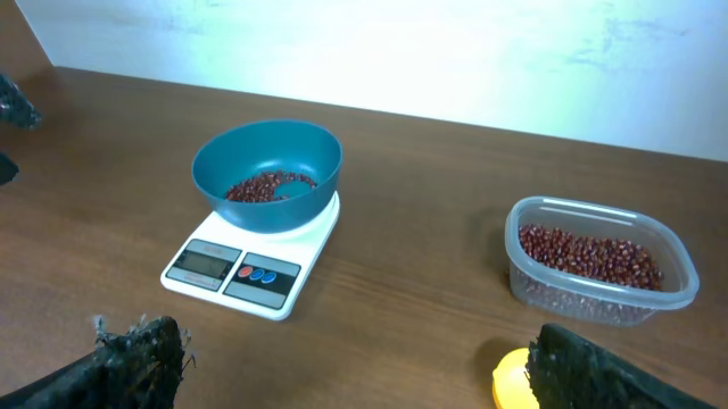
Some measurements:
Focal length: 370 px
(1) how much behind pixel (561, 316) is pixel (470, 205)
Solution: Approximately 0.139 m
(2) How far from the camera would you say pixel (407, 106) is?
Solution: Approximately 0.708 m
(3) Say the depth of pixel (92, 103).
Solution: Approximately 0.768 m
(4) 0.37 m: is pixel (462, 68) farther than that from the camera? True or false?
Solution: True
(5) Please tell me the depth of pixel (30, 294) as seen from the camera.
Solution: Approximately 0.404 m
